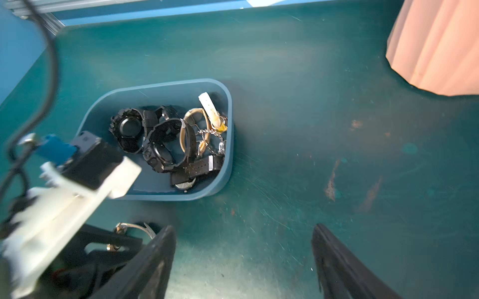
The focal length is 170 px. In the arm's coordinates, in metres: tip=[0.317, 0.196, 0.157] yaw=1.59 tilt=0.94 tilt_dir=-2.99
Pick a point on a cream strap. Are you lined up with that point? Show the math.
Cream strap: pixel (197, 110)
Spot straight below the gripper: (258, 237)
Gap right in the picture ≈ -0.091 m
Gap up in the picture ≈ 0.175 m
Picture right, in the arm's axes = (cos(yaw), sin(yaw)) = (cos(1.59), sin(1.59)) = (-0.019, 1.000)
Picture up, in the arm's axes = (-sin(yaw), cos(yaw)) = (-1.000, -0.019)
Move = gap right · picture right + gap up · picture up = -0.091 · (-0.019, 1.000) + 0.175 · (-1.000, -0.019) = (-0.173, -0.094) m
New position = tip + move = (0.317, 0.196) + (-0.173, -0.094) = (0.144, 0.102) m
Distance to move = √((-0.173)² + (-0.094)²) = 0.197 m
Lined up (within 0.02 m)? 0.197 ≥ 0.02, so no
